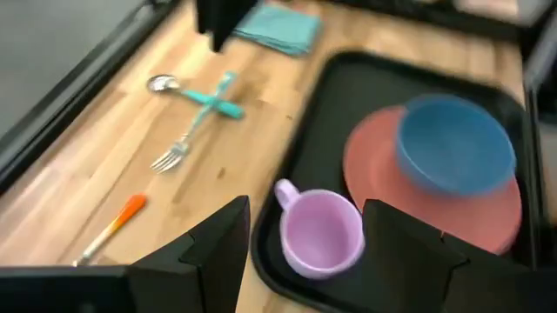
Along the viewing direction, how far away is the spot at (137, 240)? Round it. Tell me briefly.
The range from the camera to the spot at (137, 240) is 38 cm.
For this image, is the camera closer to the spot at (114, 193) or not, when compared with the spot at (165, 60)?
Yes.
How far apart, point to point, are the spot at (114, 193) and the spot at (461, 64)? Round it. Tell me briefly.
Between the spot at (114, 193) and the spot at (461, 64), the distance is 66 cm.
